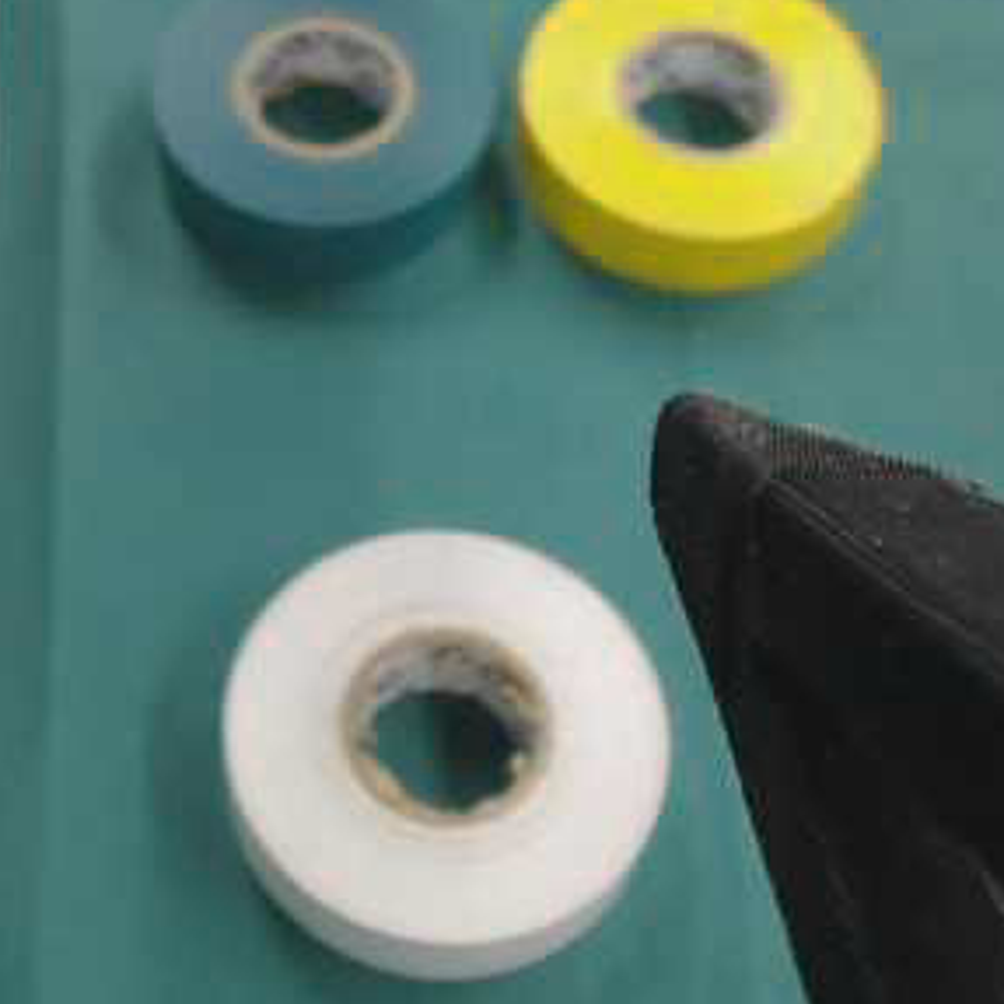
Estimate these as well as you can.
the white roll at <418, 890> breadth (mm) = 76
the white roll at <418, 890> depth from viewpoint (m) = 0.375
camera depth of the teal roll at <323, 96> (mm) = 487
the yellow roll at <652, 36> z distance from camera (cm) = 47.8
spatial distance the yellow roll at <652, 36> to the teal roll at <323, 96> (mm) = 71
